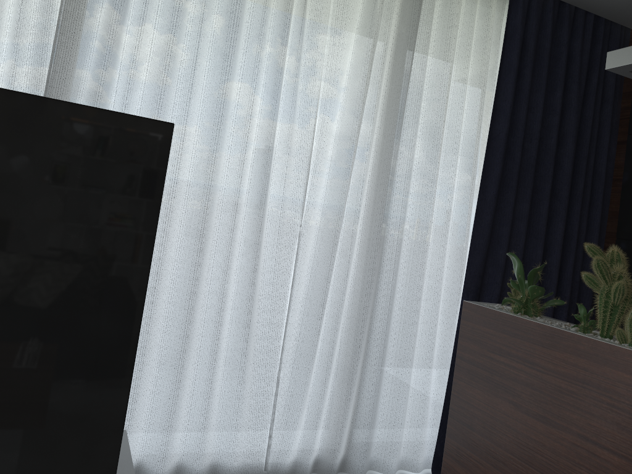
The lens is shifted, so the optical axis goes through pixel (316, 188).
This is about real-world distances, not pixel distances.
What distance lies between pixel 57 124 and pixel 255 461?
1996 millimetres

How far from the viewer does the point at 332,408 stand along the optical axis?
255 centimetres

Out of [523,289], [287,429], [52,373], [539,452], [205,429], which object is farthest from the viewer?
[287,429]

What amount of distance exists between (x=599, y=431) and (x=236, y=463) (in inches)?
60.4

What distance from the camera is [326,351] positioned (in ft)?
8.24

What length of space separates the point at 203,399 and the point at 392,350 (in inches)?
37.3

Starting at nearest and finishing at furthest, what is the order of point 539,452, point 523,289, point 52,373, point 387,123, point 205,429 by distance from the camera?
1. point 52,373
2. point 539,452
3. point 523,289
4. point 205,429
5. point 387,123

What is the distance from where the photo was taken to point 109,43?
208 cm

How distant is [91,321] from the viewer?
88 cm

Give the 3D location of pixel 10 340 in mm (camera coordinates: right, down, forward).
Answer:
(-469, 234, 837)

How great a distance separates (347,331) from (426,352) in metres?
0.46

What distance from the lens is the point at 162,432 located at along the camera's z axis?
2202 millimetres

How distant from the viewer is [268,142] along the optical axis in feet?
7.73

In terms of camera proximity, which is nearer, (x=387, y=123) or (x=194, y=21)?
(x=194, y=21)

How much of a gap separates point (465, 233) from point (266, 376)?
3.96ft

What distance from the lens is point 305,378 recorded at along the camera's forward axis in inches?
96.0

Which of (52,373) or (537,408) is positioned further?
(537,408)

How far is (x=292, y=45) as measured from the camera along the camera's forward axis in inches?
96.7

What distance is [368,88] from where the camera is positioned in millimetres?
2536

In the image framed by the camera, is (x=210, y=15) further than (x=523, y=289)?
Yes

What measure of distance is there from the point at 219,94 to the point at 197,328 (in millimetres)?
987

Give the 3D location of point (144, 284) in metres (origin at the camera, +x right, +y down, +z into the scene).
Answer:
(-0.29, 0.16, 0.92)

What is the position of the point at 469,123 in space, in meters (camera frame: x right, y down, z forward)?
(0.80, -0.34, 2.84)
